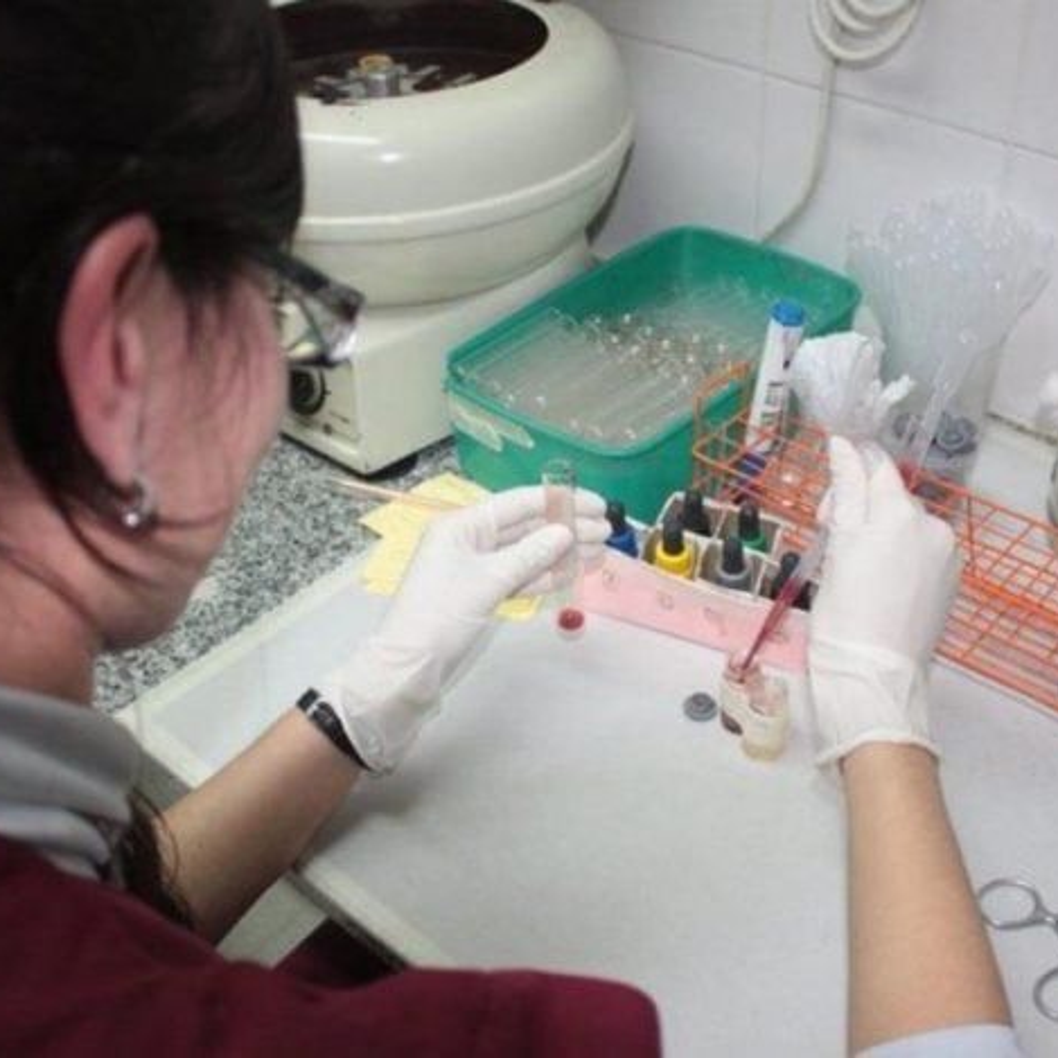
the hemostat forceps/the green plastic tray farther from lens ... green plastic tray
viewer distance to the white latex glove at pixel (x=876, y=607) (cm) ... 93.6
